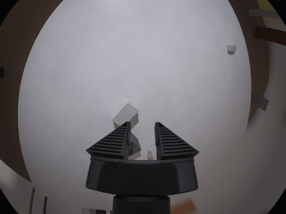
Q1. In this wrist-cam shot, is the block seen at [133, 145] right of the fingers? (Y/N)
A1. N

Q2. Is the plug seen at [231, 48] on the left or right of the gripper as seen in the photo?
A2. For the plug seen at [231, 48], it's right.

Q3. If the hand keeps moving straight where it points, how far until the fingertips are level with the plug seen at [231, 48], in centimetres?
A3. Something like 15.7 centimetres.

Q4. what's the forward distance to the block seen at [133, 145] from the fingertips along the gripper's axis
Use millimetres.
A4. About 12 millimetres along the axis.

